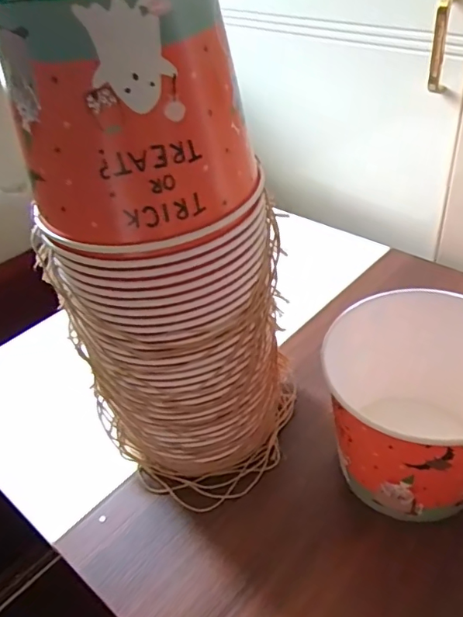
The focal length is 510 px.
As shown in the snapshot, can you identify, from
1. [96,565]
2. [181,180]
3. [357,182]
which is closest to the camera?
[181,180]

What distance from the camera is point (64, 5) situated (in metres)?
0.264

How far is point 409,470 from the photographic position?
35.6 centimetres

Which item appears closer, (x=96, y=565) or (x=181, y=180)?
(x=181, y=180)

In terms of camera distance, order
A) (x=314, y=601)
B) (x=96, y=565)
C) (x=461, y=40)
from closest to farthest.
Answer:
1. (x=314, y=601)
2. (x=96, y=565)
3. (x=461, y=40)

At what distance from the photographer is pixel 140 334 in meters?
0.378

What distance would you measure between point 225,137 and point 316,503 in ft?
1.013

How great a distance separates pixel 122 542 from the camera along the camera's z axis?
43.3cm

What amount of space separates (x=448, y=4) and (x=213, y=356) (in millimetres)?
488

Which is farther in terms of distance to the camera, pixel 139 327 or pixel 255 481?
pixel 255 481

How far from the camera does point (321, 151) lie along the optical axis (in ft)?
2.248

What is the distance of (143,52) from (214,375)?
0.228m

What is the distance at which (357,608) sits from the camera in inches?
14.35

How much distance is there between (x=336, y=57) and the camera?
61.8cm

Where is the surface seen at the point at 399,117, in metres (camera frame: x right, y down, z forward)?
(0.225, -0.253, 0.681)

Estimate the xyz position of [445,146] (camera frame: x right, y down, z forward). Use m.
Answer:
(0.298, -0.225, 0.703)

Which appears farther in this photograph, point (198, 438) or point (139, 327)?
point (198, 438)

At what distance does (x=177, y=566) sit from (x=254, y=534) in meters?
0.068

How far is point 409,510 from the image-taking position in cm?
39.8

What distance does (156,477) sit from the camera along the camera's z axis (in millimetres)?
481

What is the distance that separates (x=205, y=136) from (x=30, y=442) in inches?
27.06

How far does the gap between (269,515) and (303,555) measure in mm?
45

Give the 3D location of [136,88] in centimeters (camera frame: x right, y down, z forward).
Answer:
(-5.1, -12.0, 29.3)
